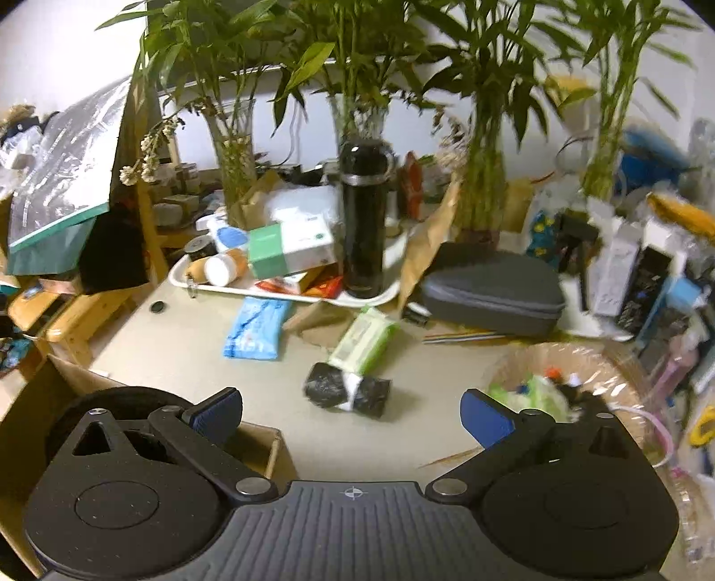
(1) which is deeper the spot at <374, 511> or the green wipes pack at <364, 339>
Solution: green wipes pack at <364, 339>
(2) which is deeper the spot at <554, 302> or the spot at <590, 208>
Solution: spot at <590, 208>
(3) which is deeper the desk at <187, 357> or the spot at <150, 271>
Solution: spot at <150, 271>
